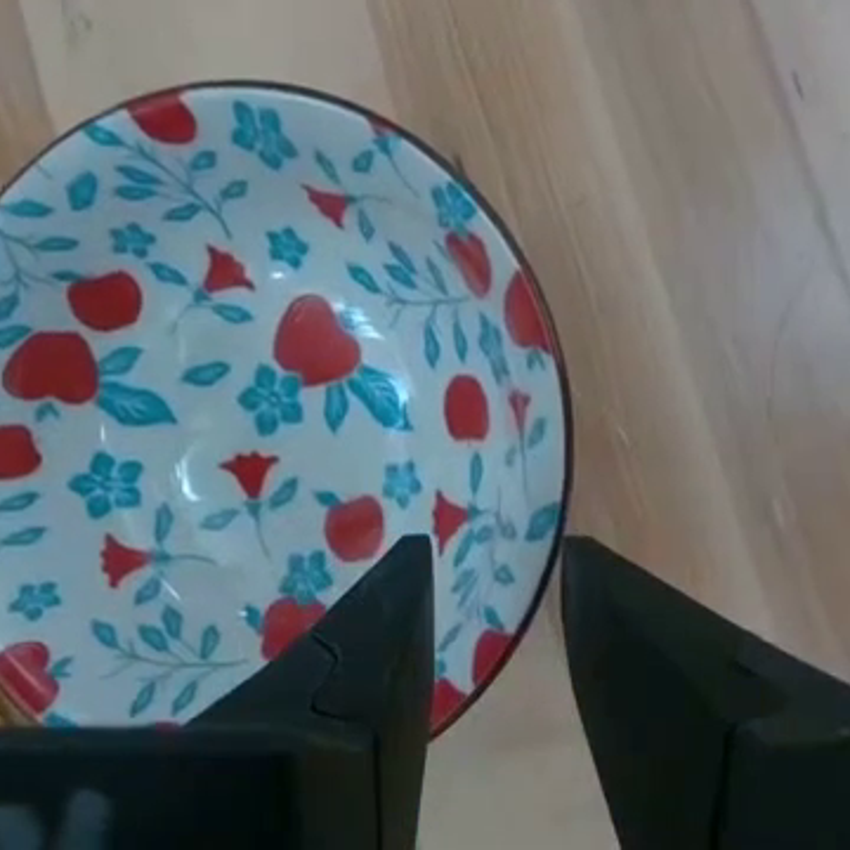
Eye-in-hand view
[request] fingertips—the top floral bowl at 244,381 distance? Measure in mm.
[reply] 88
